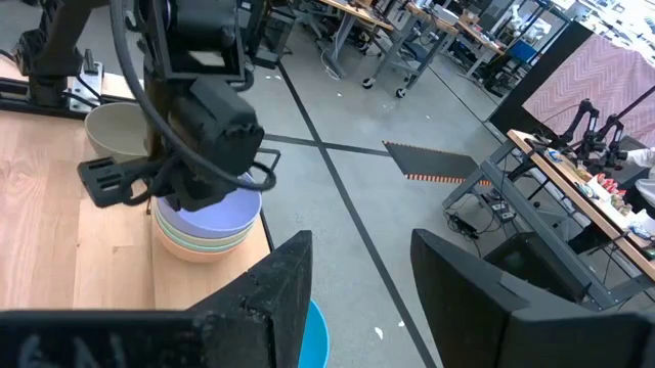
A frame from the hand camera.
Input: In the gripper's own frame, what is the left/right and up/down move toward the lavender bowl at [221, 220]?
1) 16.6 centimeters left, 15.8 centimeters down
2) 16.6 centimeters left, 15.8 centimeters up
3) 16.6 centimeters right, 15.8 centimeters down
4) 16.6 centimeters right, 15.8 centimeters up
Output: 1
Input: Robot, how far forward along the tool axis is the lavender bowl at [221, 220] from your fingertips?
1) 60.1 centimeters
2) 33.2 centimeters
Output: 2
